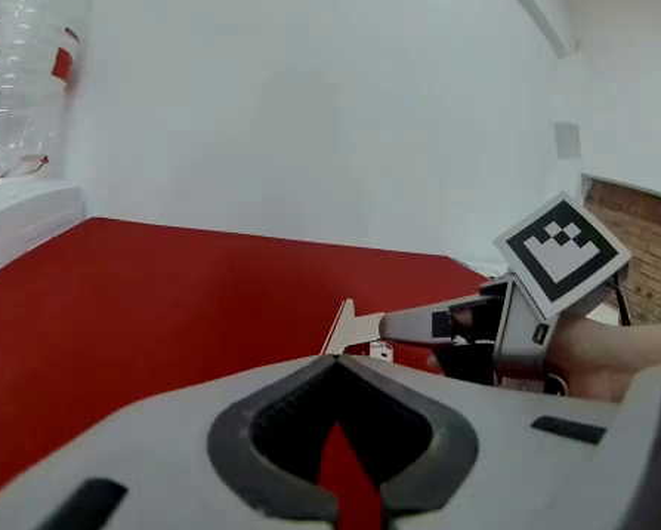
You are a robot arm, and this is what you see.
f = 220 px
- Compute the depth of the spot at (229, 86) in camera coordinates.
- roughly 39.5 cm
- Calculate the distance from the spot at (431, 203) to the spot at (213, 212).
- roughly 67.8 cm
- Can you measure the spot at (167, 342) to the spot at (348, 145)?
- roughly 57.3 cm
- Which is closest to the camera between the spot at (502, 94) and the spot at (213, 212)?
- the spot at (213, 212)
- What's the camera's distance to the spot at (167, 342)?
- roughly 20.1 cm
